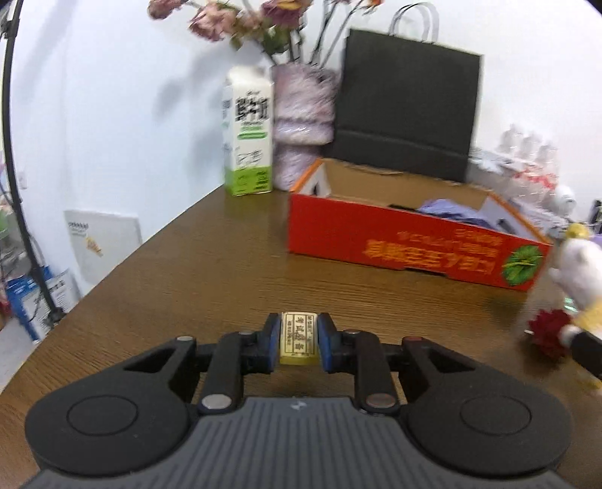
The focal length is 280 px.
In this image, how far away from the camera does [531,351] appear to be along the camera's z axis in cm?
18.8

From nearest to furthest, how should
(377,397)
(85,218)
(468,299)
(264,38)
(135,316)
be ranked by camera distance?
1. (377,397)
2. (135,316)
3. (468,299)
4. (264,38)
5. (85,218)

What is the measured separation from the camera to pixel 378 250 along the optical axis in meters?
0.292

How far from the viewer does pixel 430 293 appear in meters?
0.267

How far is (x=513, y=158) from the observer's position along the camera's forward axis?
38.8cm

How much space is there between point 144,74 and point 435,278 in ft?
2.590

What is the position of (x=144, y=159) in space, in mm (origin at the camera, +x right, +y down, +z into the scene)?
(-429, -252, 661)

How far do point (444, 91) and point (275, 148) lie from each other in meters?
0.334

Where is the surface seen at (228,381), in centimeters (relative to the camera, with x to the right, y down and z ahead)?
(-1.9, 3.5, 6.8)

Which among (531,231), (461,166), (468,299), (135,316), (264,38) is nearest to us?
(135,316)

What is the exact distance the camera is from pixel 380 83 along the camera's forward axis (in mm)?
408

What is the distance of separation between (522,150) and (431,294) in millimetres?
524

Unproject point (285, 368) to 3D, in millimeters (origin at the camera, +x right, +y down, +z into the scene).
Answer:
(-10, 81, 182)

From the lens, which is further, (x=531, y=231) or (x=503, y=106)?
(x=503, y=106)

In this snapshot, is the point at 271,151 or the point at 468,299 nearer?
the point at 468,299

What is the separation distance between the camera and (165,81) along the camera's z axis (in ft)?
1.808

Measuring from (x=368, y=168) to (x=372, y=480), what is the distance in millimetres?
481

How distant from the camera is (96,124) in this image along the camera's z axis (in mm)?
624

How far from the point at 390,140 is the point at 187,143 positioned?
0.480 m

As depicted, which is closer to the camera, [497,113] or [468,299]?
[468,299]

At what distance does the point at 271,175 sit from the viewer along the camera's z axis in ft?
1.640

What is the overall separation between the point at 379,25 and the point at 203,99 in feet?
1.420

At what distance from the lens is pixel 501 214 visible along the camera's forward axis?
373 millimetres
